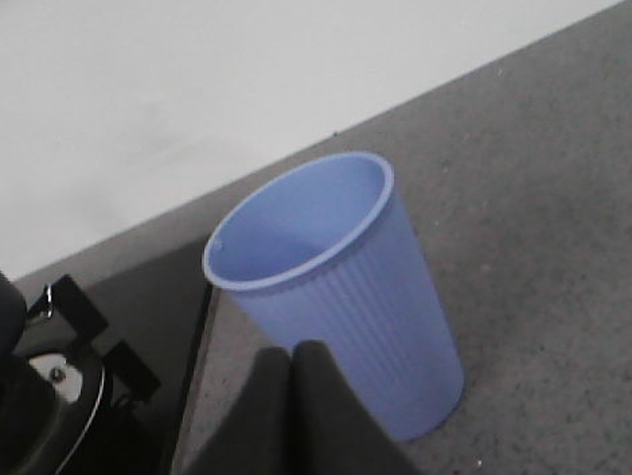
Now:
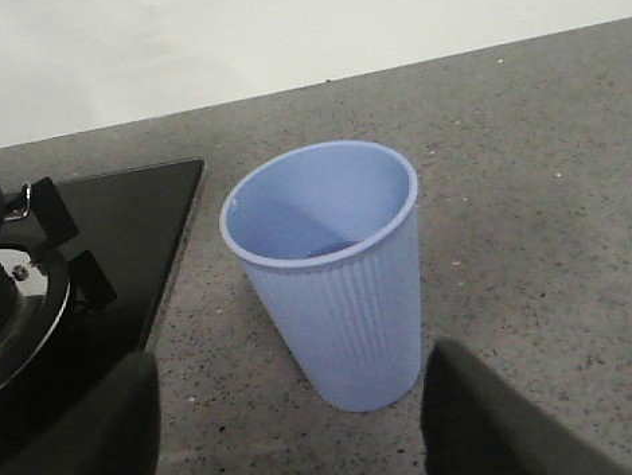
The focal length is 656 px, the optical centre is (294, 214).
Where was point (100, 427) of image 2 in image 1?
on the gripper
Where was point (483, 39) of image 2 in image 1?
[479, 56]
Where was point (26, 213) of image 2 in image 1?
[50, 314]
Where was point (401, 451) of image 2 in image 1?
[456, 473]
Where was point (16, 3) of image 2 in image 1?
[29, 126]
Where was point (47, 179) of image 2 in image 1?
[66, 277]
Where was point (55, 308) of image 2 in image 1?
[91, 402]
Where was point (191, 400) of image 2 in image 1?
hidden
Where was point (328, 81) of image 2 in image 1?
[336, 134]
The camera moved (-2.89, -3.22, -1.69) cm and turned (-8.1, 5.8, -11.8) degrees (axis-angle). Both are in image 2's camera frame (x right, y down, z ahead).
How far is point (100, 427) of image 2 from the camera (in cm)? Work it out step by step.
Match in image 1: it moves with the camera, so can't triangulate
Depth by eye ~ 8.5 cm
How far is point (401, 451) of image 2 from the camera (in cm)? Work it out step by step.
Match in image 1: (456, 473)
Lens distortion: small
Without the rotation = (456, 473) rotated by (8.1, -5.8, 11.8) degrees = (338, 387)
Shift in y = 387 - 451 = -64 px
Pixels from centre = 387 - 214 = 173 px
Depth = (focal length * move down - pixels from centre * move ahead) / shift = (656 * (-3.22) - 173 * (-1.69)) / (-64) = (-2112.32 - (-292.37)) / (-64) = -1819.95 / (-64) = 28.4 cm
